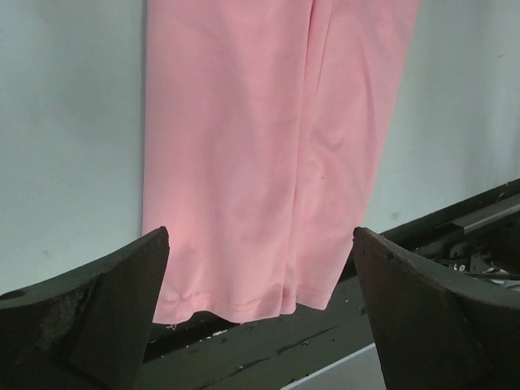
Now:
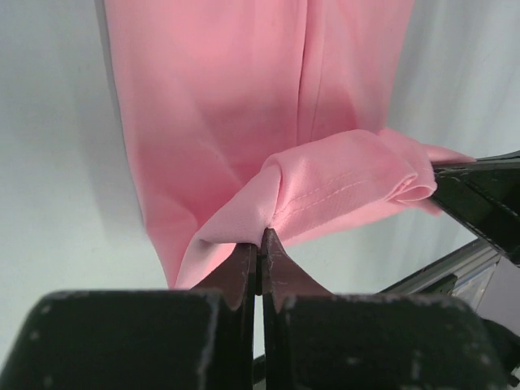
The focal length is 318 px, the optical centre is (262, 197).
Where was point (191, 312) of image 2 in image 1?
on the gripper
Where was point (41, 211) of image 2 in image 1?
[37, 69]
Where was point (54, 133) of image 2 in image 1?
out of view
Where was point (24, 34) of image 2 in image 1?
out of view
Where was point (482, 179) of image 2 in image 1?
out of view
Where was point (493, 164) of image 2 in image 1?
moved
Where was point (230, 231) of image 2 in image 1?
moved
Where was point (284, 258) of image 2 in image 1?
on the gripper
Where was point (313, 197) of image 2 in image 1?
out of view
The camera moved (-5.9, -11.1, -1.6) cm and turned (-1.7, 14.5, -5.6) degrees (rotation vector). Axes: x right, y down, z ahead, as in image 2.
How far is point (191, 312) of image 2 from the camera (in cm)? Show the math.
Match in image 1: it moves with the camera, so can't triangulate
Depth ≈ 3.3 cm
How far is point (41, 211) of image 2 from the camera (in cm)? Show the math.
Match in image 1: (37, 69)
Lens distortion: small
With the camera's turn undone = (37, 69) rotated by (1.7, -14.5, 5.6) degrees = (-99, -9)
Shift in y = -9 - 211 = -220 px
Pixels from centre = -9 - 197 = -206 px
Depth = (focal length × move down - pixels from centre × move ahead) / shift = (318 × (-11.1) - (-206) × (-1.6)) / (-220) = (-3529.8 - 329.6) / (-220) = -3859.4 / (-220) = 17.5 cm
